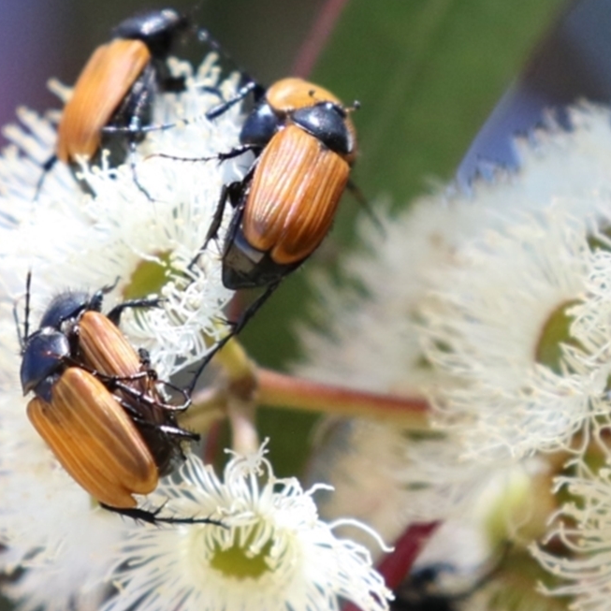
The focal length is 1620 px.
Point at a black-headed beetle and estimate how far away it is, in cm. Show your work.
Location: (99, 402)
Opposite edges: (30, 277), (157, 522)
Apparent span = √((157 − 30)² + (522 − 277)²) = 276 px
Real span ≈ 1.2 cm
Distance from the camera = focal length × real span ÷ apparent span = 1620 × 1.2 ÷ 276 = 7.0 cm
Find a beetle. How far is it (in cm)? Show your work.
Location: (283, 187)
Opposite edges: (194, 381), (317, 86)
Apparent span = √((317 − 194)² + (381 − 86)²) = 320 px
Real span ≈ 1.4 cm
Distance from the camera = focal length × real span ÷ apparent span = 1620 × 1.4 ÷ 320 = 7.1 cm
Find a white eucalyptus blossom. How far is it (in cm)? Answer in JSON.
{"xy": [48, 521], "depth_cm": 8.0}
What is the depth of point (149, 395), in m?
0.072
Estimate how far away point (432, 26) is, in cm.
9.3
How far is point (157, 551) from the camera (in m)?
0.077
